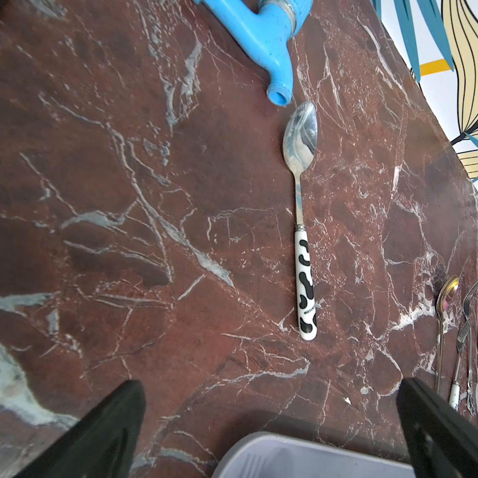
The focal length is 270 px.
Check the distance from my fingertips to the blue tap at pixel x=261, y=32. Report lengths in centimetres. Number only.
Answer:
21.5
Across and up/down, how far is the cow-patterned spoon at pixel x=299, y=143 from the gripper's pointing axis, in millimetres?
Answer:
24 right and 53 up
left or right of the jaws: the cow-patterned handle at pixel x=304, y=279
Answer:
right
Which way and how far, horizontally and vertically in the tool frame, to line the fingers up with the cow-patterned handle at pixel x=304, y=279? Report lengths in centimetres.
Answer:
2.7 right and 3.8 down
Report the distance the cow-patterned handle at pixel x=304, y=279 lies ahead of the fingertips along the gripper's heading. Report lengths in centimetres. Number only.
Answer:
11.6
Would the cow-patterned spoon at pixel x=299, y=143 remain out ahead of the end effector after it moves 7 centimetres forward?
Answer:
yes
